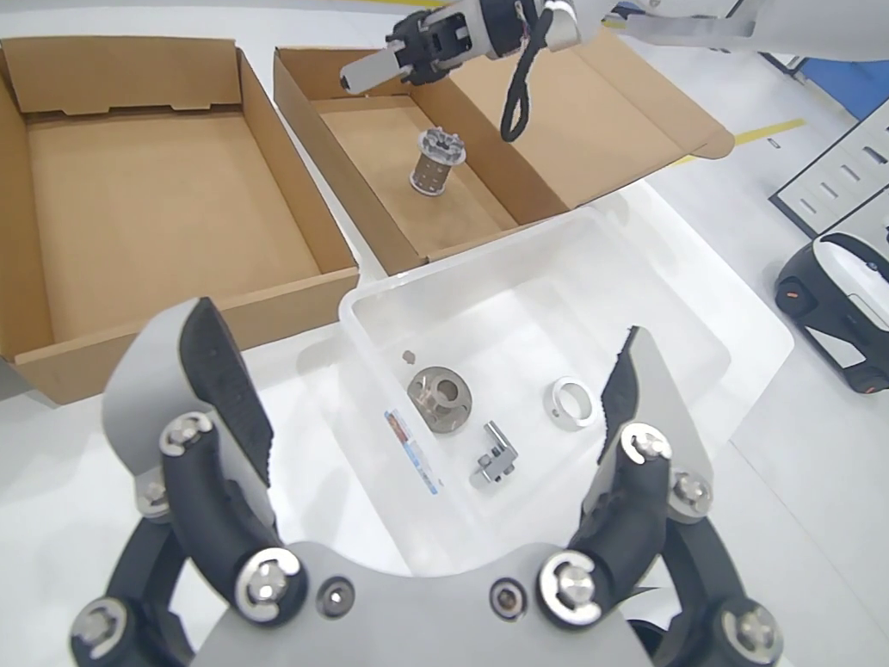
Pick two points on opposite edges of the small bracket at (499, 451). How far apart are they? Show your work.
Real size ~ 4.0 cm
Edge pixels: (493, 482), (503, 432)
Size in pixels = sqrt((503 - 493)**2 + (482 - 432)**2) = 51 px
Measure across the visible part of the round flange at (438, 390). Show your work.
Real size ~ 5.7 cm
Edge pixels: (424, 368), (460, 427)
Size in pixels = sqrt((460 - 424)**2 + (427 - 368)**2) = 69 px
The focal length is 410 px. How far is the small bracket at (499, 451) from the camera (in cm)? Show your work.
Depth = focal length * real size / size in pixels = 410 * 4.0 / 51 = 32.2 cm
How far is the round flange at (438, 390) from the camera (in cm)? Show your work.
Depth = focal length * real size / size in pixels = 410 * 5.7 / 69 = 33.9 cm
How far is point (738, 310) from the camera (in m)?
0.533
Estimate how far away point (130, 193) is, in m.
0.363
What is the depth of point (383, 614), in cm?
5.8
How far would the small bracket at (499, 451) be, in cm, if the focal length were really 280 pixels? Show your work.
Depth = focal length * real size / size in pixels = 280 * 4.0 / 51 = 22.0 cm
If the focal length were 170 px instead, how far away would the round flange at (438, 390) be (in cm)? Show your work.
Depth = focal length * real size / size in pixels = 170 * 5.7 / 69 = 14.0 cm
